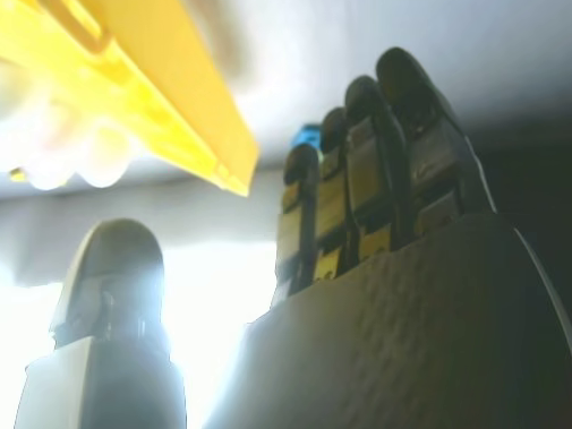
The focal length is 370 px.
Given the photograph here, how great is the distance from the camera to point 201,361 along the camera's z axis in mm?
423

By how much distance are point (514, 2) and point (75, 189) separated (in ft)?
1.53

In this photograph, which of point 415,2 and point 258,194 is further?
point 258,194

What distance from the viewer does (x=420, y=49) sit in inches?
8.98

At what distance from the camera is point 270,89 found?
26.5cm

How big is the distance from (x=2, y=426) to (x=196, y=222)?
0.33 m

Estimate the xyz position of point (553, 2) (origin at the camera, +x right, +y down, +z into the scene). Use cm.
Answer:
(14.9, -11.8, 19.2)

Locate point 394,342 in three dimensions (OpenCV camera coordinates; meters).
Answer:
(0.019, 0.022, 0.064)

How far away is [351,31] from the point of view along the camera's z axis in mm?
209

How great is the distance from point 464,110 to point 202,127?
0.24 metres

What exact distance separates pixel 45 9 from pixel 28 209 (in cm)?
46.4

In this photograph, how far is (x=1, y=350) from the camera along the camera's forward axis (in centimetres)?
44.9

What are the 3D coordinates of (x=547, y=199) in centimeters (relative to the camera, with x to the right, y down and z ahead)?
(29.3, -1.6, 39.6)

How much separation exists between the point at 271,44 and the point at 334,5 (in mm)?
45

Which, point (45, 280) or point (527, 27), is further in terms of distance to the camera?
point (45, 280)

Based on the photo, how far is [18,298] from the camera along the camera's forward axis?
454 mm

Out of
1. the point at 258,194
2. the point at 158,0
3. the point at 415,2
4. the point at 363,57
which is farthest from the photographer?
the point at 258,194

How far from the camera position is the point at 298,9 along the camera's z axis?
0.19m

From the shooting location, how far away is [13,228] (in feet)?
1.53

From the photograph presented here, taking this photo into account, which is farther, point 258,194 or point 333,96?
point 258,194

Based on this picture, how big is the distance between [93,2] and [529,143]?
0.43 metres

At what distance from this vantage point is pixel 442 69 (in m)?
0.25

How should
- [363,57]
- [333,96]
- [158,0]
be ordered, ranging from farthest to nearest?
[333,96] → [363,57] → [158,0]
